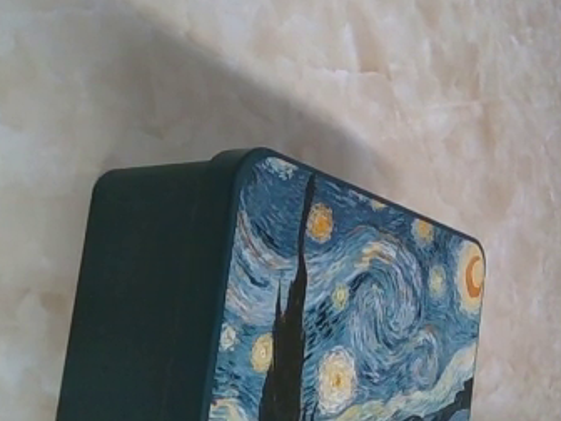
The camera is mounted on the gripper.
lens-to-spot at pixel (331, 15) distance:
14 inches.
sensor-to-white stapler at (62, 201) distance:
Not found.
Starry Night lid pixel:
(344, 375)
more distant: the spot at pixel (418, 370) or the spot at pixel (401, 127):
The spot at pixel (401, 127).
